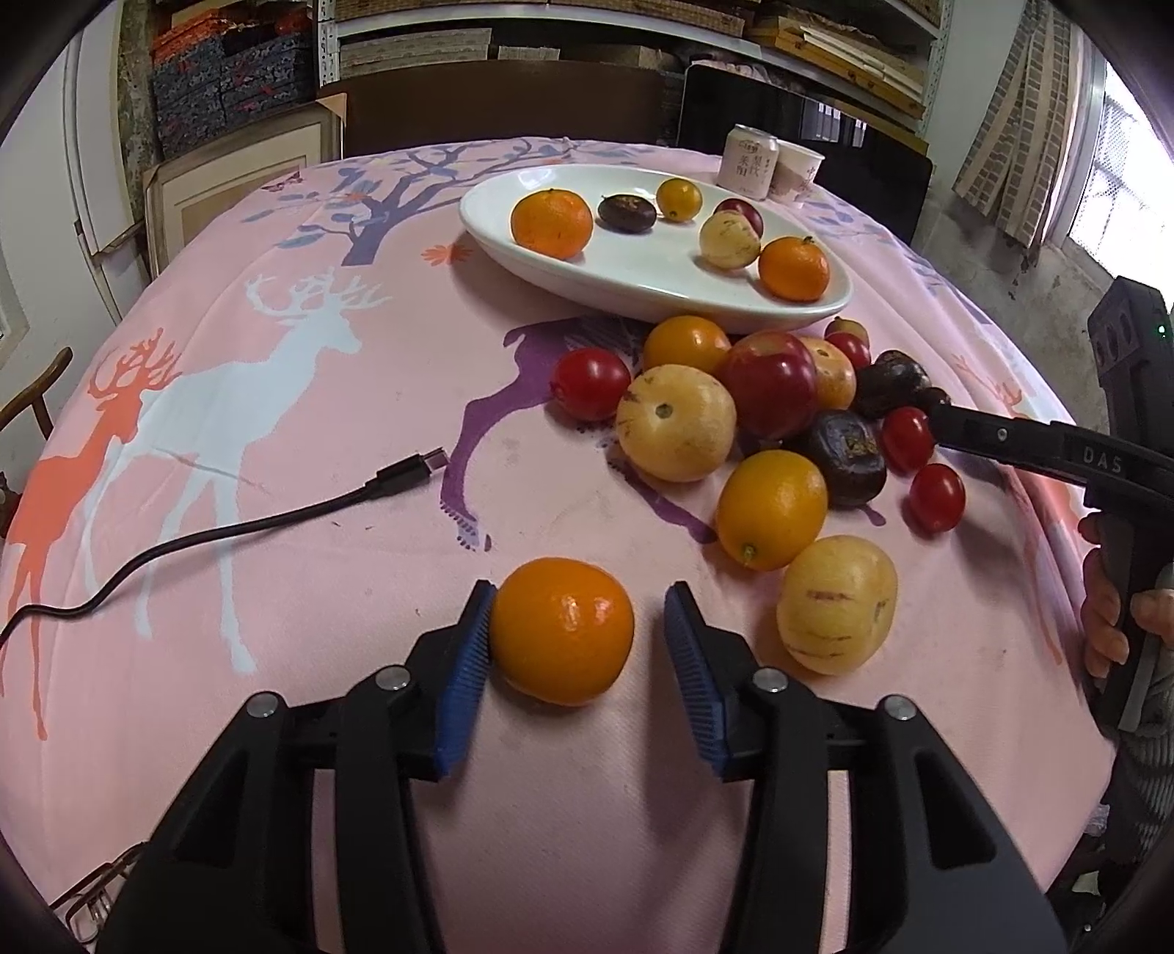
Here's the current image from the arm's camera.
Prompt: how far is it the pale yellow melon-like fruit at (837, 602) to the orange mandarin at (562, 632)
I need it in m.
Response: 0.07

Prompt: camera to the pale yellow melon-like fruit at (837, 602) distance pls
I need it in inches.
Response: 4

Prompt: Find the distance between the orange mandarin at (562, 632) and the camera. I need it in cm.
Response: 10

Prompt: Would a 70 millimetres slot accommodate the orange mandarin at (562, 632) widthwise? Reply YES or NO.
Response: YES.

